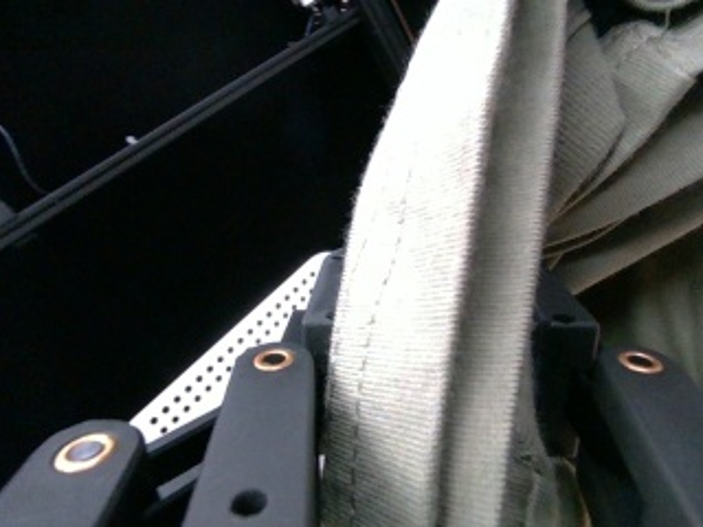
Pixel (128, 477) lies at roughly 2.3 inches from the camera.
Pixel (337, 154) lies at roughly 55.3 inches from the camera.
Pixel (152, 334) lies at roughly 47.6 inches from the camera.
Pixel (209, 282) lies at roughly 49.8 inches from the camera.
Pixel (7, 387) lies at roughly 42.3 inches from the camera.
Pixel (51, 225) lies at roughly 41.9 inches from the camera.
